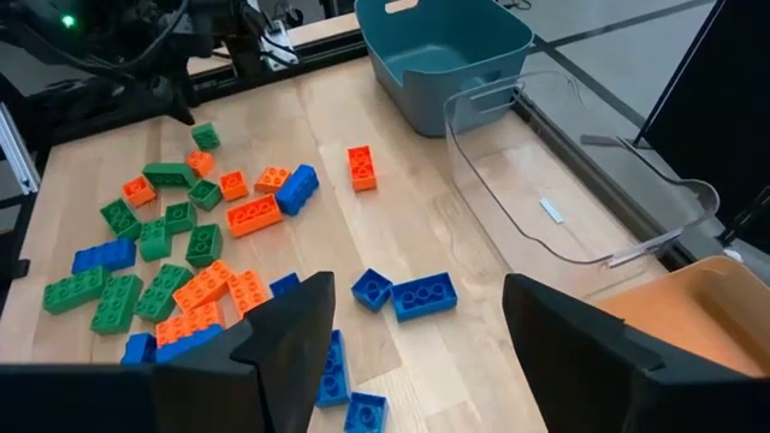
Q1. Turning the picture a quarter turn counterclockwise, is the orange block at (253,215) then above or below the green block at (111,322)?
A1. above

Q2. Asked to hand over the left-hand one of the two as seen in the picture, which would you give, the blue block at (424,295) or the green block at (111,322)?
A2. the green block

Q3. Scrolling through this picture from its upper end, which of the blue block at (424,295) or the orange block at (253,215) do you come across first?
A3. the orange block

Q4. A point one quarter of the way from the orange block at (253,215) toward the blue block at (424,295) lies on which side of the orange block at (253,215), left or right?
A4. right

